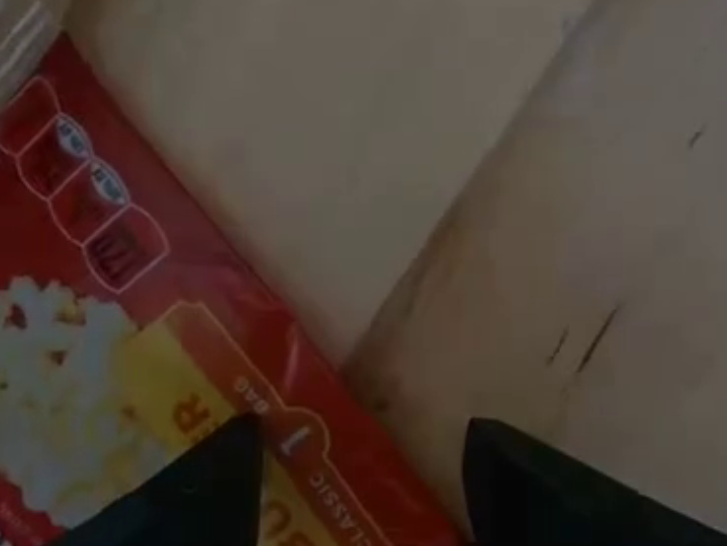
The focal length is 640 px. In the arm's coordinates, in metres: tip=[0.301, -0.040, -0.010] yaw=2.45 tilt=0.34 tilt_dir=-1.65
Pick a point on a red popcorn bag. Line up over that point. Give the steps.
Red popcorn bag: pixel (52, 401)
Spot straight below the gripper: (371, 446)
Gap right in the picture ≈ -0.059 m
Gap up in the picture ≈ 0.006 m
Picture right, in the arm's axes = (cos(yaw), sin(yaw)) = (cos(2.45), sin(2.45)) = (-0.770, 0.638)
Picture up, in the arm's axes = (-sin(yaw), cos(yaw)) = (-0.638, -0.770)
Move = gap right × picture right + gap up × picture up = -0.059 × (-0.770, 0.638) + 0.006 × (-0.638, -0.770) = (0.042, -0.042) m
Target = tip + move = (0.301, -0.040) + (0.042, -0.042) = (0.343, -0.082) m
Distance to move = √(0.042² + (-0.042)²) = 0.059 m
Lined up before the move (within 0.02 m)? 0.059 ≥ 0.02, so no
